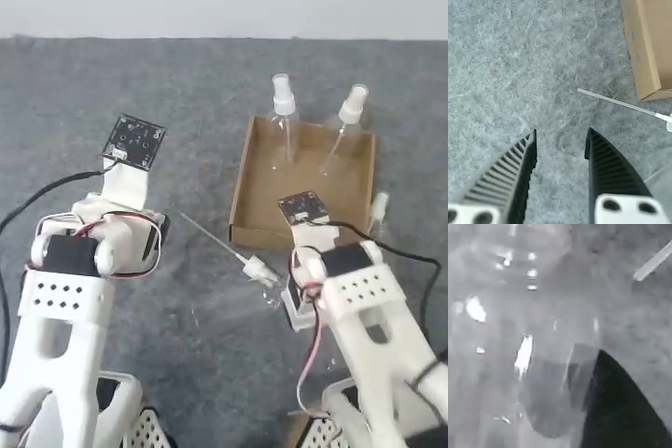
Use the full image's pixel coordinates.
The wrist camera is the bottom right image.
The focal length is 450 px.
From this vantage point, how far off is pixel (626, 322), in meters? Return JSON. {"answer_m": 0.159}
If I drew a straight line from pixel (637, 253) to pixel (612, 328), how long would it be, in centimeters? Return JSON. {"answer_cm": 2.8}
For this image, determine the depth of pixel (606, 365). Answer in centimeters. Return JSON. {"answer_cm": 13.1}
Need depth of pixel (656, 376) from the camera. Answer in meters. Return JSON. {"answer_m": 0.173}
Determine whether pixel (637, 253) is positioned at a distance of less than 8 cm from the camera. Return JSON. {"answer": false}
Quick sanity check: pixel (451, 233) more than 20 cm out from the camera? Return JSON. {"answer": false}
